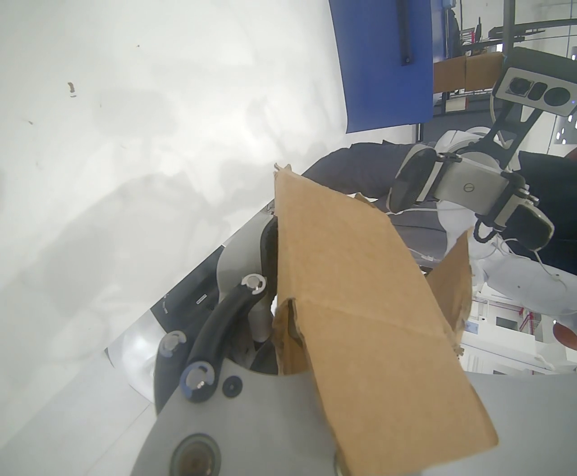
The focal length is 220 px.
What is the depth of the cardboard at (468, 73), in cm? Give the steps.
True size: about 8.8 cm
Endpoints: (466, 56), (470, 90)
Size in the image = sqrt((470 - 466)^2 + (90 - 56)^2) = 34 px
Depth = focal length * true size / size in the image = 220 * 8.8 / 34 = 56.9 cm
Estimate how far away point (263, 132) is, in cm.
33.6
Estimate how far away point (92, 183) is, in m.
0.19
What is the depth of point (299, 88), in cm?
38.7
